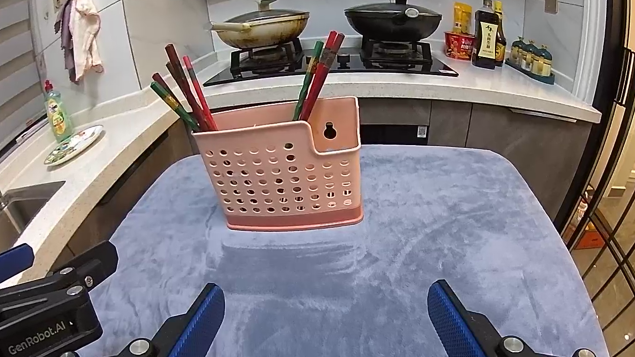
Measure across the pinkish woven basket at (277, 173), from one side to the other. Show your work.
Real span ≈ 15.9 cm
Opposite edges: (273, 103), (286, 230)
Span in pixels = √((286 − 273)² + (230 − 103)²) = 128 px
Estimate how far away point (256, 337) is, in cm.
25.5
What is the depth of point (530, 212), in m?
0.351
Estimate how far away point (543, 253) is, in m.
0.292
